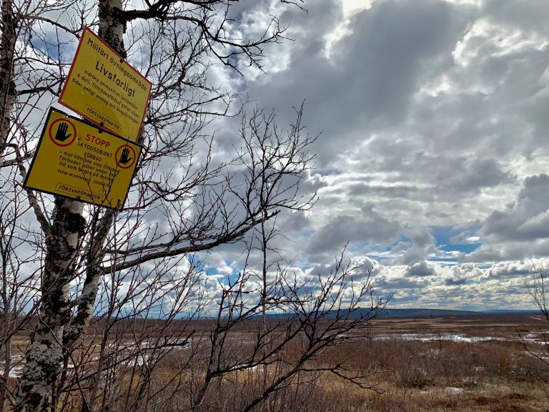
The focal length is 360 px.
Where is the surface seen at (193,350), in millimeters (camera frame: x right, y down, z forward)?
(-559, 997, 2471)

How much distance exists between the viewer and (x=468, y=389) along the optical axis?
45.4ft

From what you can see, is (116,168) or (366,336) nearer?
(116,168)

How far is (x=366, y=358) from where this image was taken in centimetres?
1873

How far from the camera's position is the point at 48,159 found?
1.71 m

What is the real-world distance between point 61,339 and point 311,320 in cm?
157

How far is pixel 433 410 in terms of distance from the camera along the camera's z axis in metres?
10.5

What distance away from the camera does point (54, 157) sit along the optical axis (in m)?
1.73

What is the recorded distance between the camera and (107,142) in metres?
1.97

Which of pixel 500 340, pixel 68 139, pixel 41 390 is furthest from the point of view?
pixel 500 340

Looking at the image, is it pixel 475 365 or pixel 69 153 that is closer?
pixel 69 153

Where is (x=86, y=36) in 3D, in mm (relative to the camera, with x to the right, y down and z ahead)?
(-975, -878, 1856)

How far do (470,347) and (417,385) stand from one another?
13.5 meters

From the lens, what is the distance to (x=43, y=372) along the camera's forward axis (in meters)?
2.10

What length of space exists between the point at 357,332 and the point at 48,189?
2640 mm

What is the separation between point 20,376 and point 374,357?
20389 millimetres

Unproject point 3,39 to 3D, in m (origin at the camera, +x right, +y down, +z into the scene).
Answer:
(-2.18, -1.33, 2.88)

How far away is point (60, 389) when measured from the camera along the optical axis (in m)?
2.06

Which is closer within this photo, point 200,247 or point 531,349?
point 200,247

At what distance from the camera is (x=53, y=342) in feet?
7.04

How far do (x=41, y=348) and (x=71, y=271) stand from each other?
0.47 meters

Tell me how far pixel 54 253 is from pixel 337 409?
781cm

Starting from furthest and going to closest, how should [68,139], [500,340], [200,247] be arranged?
[500,340]
[200,247]
[68,139]
